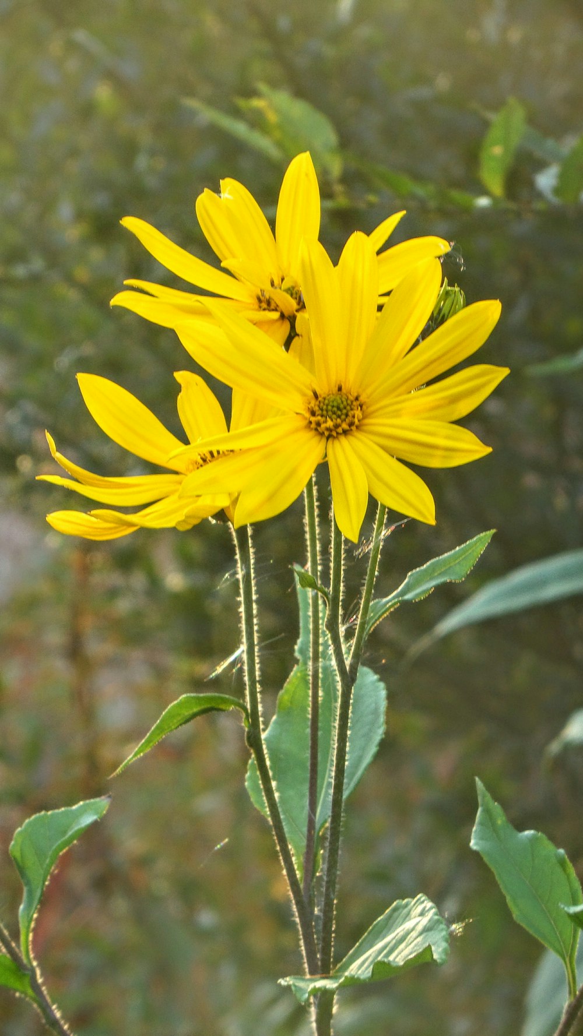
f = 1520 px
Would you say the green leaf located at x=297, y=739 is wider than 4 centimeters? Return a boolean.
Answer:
False
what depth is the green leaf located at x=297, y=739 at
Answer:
38.2 centimeters
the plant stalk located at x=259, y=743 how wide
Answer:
0.4 centimeters
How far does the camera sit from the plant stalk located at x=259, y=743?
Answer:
33.3 centimeters
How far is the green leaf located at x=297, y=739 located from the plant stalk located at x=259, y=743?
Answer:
5.0 centimeters
